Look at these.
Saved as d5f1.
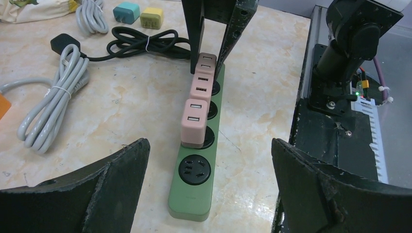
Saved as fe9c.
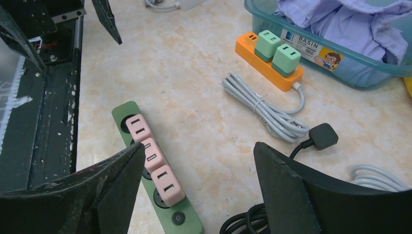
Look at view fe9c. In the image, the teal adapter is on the right.
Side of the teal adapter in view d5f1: left.
